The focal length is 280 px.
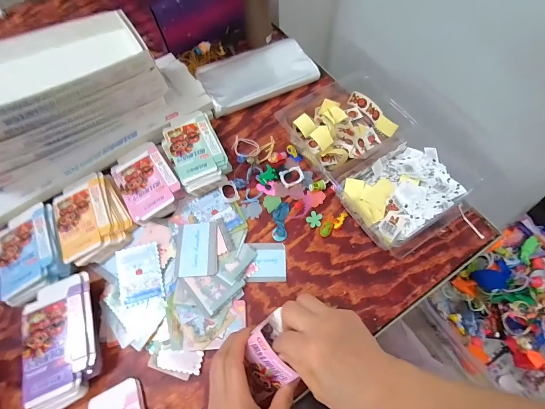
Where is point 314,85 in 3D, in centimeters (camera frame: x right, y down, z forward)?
(9.4, -26.5, 61.4)

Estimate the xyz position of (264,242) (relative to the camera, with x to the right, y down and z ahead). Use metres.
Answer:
(-0.013, 0.064, 0.464)

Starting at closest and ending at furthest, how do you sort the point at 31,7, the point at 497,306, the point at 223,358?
1. the point at 223,358
2. the point at 497,306
3. the point at 31,7

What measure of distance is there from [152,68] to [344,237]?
43.0 cm

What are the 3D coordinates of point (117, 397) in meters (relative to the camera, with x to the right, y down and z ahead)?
(-0.206, 0.257, 0.367)

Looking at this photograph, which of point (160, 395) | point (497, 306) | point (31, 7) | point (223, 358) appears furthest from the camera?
point (31, 7)

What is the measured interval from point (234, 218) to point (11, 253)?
0.357 m

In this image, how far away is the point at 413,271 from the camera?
0.435 m

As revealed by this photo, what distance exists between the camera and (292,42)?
2.098 feet

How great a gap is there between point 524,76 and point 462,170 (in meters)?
0.336

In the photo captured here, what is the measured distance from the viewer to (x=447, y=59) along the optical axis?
2.556 ft

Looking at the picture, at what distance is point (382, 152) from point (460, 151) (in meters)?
0.553

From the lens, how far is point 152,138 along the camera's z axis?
1.753 feet

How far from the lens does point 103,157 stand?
0.508 metres

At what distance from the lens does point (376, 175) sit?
0.475m

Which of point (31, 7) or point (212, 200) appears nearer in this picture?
point (212, 200)

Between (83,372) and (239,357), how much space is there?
9.06 inches

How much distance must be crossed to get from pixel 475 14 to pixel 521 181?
1.432ft

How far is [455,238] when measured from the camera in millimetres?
451

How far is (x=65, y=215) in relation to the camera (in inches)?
18.35

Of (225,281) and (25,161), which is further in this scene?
(25,161)

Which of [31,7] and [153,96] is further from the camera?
[31,7]

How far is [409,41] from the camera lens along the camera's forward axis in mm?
855
